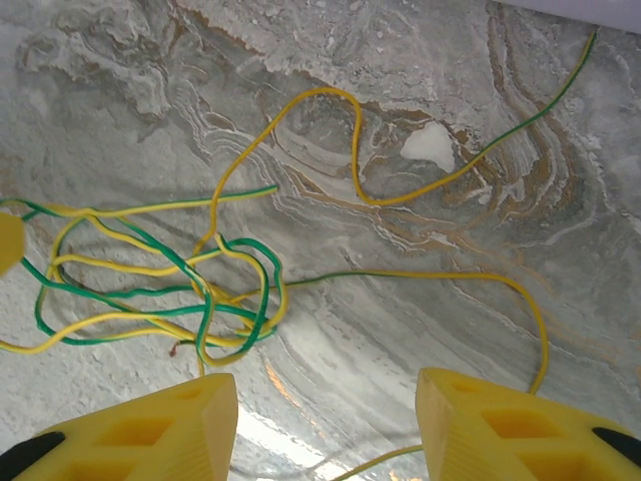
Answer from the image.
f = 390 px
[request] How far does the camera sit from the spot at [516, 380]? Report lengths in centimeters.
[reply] 13.9 cm
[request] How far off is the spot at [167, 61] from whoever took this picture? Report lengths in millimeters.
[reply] 188 mm
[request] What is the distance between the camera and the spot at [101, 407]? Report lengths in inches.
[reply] 6.9 in
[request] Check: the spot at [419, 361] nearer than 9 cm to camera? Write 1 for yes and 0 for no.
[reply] 0
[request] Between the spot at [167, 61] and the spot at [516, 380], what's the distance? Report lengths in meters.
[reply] 0.205 m
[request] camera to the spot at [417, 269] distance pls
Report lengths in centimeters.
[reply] 15.1 cm
